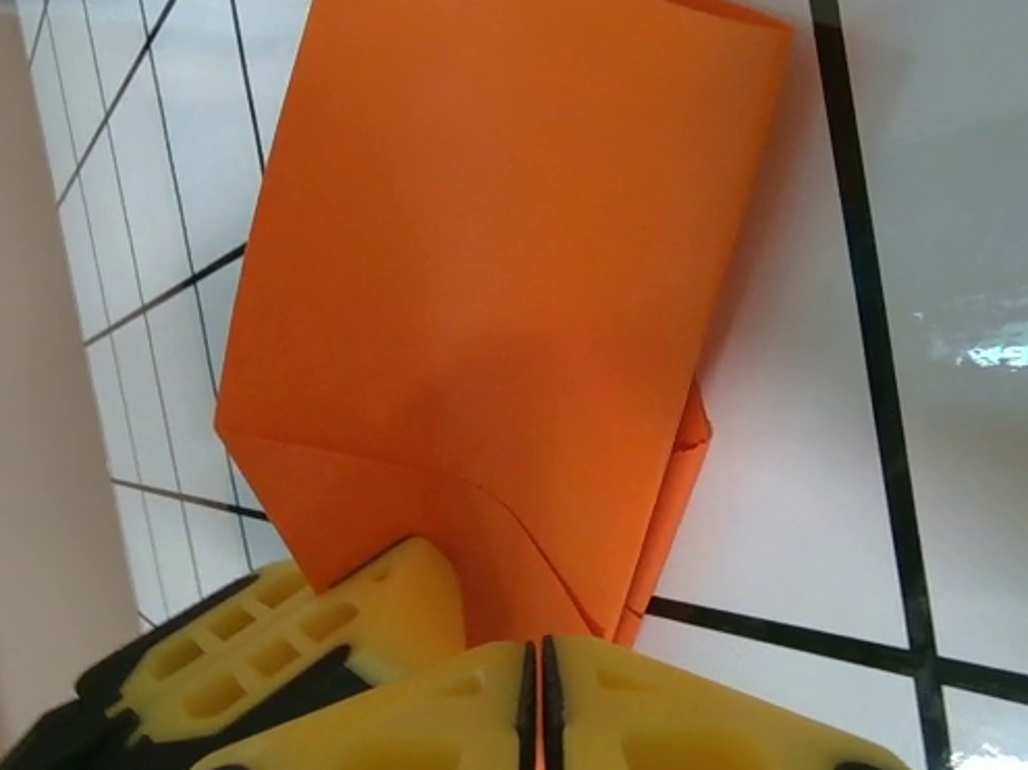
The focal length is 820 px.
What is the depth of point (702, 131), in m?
0.118
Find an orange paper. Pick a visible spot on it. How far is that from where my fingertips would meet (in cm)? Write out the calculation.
Where the fingertips would meet: at (540, 680), depth ≈ 9.3 cm
Orange paper: at (526, 121), depth ≈ 12.7 cm
Forward = object depth - fingertip depth = 12.7 - 9.3 = 3.4 cm
Right of the fingertips ≈ -0.1 cm
Down from the fingertips ≈ -7.4 cm
Distance = √(forward² + right² + down²) = √(3.4² + (-0.1)² + (-7.4)²) = 8.1 cm
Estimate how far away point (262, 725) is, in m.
0.132
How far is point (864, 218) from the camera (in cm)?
10.6
